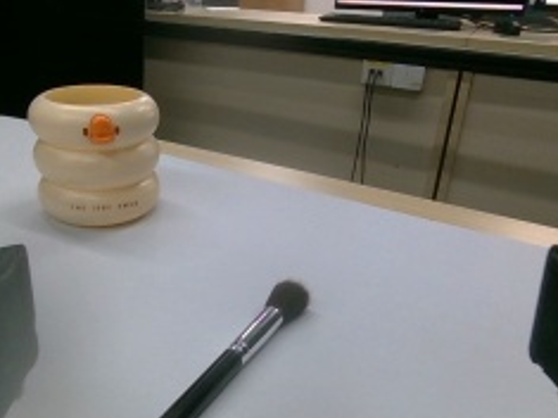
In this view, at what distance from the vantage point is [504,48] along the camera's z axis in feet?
3.69

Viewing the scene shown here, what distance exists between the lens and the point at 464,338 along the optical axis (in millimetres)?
310

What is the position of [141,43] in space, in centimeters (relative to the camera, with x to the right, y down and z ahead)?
(-38.6, -46.0, 142.7)

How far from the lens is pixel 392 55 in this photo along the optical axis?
1136 mm

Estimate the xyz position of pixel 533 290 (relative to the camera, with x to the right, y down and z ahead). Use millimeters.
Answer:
(174, 57, 367)

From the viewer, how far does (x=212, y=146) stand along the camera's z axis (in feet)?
6.01

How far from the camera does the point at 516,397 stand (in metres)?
0.27

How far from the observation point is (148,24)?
1.39m

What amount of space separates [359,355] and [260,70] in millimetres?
1476

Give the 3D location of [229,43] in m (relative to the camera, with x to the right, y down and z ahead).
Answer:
(-0.128, -0.415, 1.306)

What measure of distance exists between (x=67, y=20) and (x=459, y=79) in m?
1.13

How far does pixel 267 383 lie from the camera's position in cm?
26.2

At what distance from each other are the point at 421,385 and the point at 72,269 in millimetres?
236

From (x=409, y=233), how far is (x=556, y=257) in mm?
370

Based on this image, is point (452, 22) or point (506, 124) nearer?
point (506, 124)

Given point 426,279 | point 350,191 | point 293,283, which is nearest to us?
point 293,283

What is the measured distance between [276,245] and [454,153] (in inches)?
49.15

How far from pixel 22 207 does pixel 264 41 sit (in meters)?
0.94

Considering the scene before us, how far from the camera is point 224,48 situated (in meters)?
1.69

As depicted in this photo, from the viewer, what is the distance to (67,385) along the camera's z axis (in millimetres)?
247

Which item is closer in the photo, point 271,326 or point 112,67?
point 271,326

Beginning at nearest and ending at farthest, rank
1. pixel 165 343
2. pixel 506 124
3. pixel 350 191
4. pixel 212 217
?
pixel 165 343
pixel 212 217
pixel 350 191
pixel 506 124

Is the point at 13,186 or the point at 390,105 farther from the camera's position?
the point at 390,105
